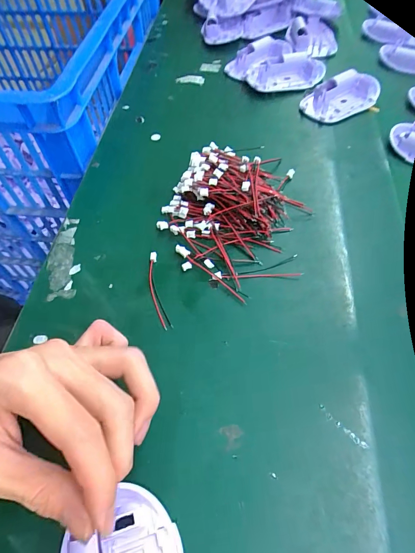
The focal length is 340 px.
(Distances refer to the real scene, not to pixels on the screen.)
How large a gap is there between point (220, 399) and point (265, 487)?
0.177 ft

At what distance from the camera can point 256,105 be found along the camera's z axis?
38.4 centimetres

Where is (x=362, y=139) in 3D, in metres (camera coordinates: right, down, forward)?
(0.158, -0.140, 0.346)

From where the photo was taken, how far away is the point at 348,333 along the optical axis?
238 mm

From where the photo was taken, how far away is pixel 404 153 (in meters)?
0.34

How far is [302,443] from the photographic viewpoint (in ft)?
0.66

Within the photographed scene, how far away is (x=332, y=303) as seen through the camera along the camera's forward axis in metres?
0.25

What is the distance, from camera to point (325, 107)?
1.230 feet

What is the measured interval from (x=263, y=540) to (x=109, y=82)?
47.2cm

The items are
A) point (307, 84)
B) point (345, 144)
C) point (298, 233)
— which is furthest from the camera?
point (307, 84)

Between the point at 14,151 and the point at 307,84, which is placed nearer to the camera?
the point at 14,151

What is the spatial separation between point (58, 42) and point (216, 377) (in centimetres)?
73.6

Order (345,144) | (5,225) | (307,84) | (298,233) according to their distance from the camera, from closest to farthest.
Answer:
(298,233), (345,144), (307,84), (5,225)

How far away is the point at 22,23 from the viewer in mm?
624

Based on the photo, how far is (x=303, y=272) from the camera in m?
0.27

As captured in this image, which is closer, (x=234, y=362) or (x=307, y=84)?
(x=234, y=362)

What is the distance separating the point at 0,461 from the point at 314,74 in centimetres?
46.2

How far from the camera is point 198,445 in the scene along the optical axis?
0.674 feet

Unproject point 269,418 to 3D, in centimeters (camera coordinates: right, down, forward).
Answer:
(3.9, 8.9, 21.1)

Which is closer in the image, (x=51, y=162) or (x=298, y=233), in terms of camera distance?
(x=298, y=233)

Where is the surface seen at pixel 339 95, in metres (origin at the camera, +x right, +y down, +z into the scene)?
(0.147, -0.201, 0.377)

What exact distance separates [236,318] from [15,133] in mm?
283

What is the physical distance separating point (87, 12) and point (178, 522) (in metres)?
0.76
